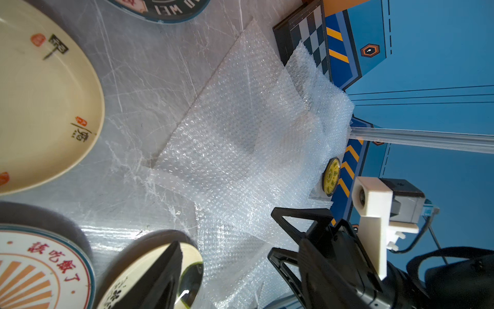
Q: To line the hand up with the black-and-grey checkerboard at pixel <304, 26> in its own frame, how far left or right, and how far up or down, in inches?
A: The sideways and vertical offset from the gripper's axis to the black-and-grey checkerboard at pixel <304, 26> is 5.3 inches right and 5.7 inches up.
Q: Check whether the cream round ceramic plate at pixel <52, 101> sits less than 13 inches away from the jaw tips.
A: yes
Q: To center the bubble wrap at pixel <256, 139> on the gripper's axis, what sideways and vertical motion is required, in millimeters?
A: To center the bubble wrap at pixel <256, 139> on the tool axis, the gripper moves 32 millimeters right and 58 millimeters down.
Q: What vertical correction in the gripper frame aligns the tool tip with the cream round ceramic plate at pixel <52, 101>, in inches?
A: The TCP, moving up or down in the gripper's frame to center on the cream round ceramic plate at pixel <52, 101>, needs to go 2.1 inches up.
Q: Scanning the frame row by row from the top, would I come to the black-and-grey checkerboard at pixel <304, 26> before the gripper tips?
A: Yes.
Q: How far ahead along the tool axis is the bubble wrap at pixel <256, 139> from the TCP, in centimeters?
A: About 27.8 centimeters along the axis.
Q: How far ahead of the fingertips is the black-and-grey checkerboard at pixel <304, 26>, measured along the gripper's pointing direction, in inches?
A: 14.8 inches or so.
